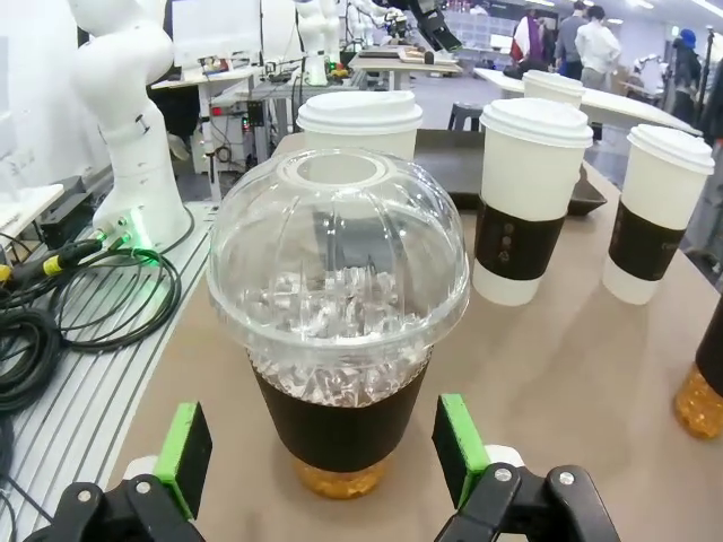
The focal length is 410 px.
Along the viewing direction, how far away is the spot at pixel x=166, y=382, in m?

0.272 meters

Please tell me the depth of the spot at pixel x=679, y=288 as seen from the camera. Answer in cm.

36.9 centimeters

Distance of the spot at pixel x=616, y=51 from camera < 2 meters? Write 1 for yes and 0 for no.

0

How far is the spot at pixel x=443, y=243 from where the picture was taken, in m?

0.121 meters

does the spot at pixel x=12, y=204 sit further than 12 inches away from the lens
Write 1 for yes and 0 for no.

1

